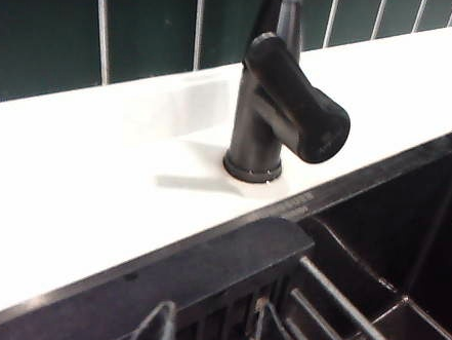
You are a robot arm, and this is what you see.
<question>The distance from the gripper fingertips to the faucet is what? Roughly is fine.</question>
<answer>22 cm.</answer>
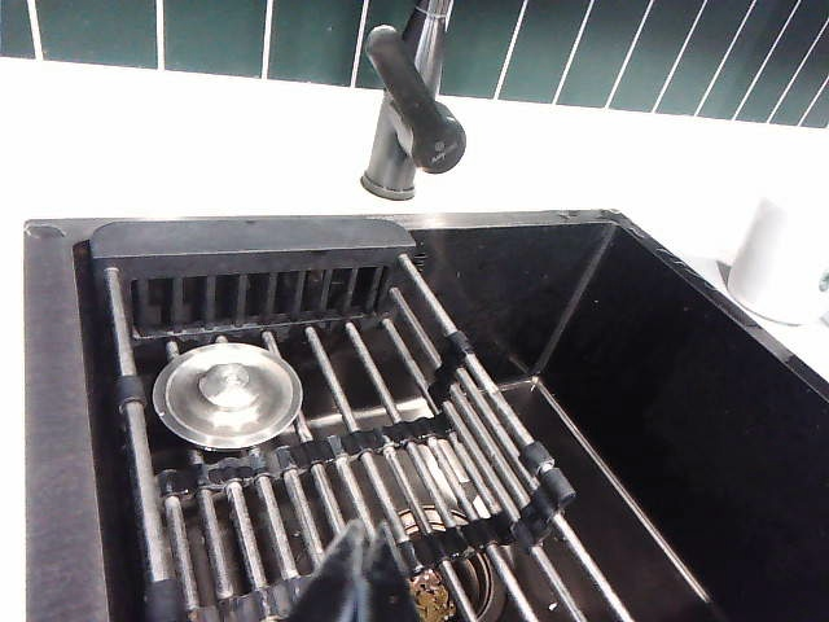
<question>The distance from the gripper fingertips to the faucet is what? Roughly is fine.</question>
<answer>35 cm.</answer>
